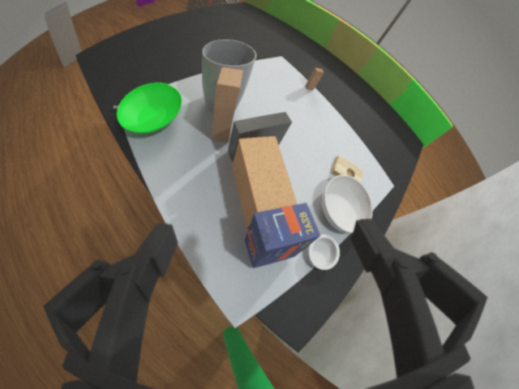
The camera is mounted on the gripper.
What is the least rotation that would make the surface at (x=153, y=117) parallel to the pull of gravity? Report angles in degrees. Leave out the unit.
90
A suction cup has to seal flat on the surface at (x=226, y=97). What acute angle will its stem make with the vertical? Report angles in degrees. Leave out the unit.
90
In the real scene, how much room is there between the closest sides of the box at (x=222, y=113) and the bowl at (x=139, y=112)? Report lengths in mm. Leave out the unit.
60
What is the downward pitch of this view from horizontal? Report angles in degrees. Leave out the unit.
65
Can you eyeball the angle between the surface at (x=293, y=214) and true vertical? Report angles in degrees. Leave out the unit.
79
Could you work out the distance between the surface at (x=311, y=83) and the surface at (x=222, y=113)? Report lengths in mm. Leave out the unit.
267
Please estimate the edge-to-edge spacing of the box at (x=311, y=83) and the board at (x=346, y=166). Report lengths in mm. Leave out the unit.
187
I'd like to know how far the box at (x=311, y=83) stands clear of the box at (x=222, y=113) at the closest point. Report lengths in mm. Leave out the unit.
221
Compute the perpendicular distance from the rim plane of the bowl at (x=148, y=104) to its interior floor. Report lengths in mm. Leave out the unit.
28
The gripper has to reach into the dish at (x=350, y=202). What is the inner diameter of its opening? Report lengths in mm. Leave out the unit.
97
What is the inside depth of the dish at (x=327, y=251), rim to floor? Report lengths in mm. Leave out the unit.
14
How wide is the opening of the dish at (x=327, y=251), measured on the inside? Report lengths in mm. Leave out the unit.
44
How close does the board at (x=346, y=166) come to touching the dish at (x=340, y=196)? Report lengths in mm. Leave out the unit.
7
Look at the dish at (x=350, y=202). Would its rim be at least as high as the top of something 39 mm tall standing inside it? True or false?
False
